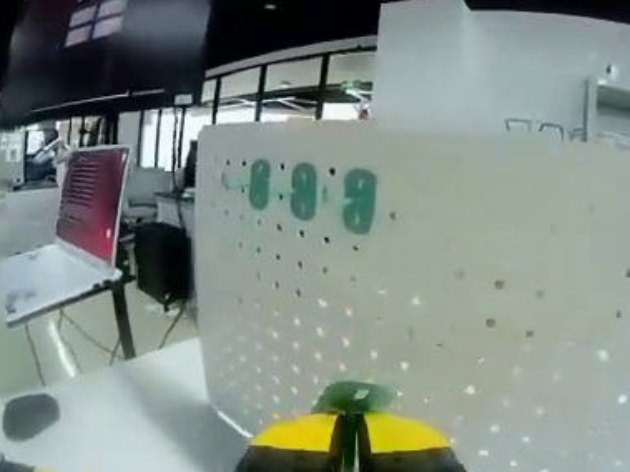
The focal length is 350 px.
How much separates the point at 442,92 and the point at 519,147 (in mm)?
2613

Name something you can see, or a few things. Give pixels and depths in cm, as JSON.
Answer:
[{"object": "white table", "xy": [125, 421], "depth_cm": 37.7}, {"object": "open laptop", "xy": [67, 238], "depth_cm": 68.4}, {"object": "mounted hooks", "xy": [306, 190], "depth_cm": 27.1}, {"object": "pegboard", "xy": [574, 321], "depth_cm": 15.7}]

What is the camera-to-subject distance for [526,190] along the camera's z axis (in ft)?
0.556

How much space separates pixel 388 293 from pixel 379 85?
9.357ft

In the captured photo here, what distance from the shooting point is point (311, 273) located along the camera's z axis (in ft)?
0.916

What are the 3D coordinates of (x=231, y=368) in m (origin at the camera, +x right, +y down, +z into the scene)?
(-0.098, 0.151, 0.380)

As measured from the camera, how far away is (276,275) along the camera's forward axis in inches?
12.06

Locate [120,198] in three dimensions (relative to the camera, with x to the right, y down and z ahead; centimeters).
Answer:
(-36.2, -7.1, 58.1)

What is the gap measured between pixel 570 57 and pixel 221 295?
2749 mm

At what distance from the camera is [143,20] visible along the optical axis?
47.0 centimetres

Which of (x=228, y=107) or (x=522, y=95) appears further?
(x=228, y=107)

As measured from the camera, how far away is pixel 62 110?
528 mm

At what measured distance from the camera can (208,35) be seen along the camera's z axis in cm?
46.8

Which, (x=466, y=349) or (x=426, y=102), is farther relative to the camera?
(x=426, y=102)

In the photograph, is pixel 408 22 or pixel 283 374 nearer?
pixel 283 374

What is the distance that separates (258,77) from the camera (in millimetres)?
4378

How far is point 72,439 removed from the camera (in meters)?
0.315

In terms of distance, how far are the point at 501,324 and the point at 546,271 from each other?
1.71 inches
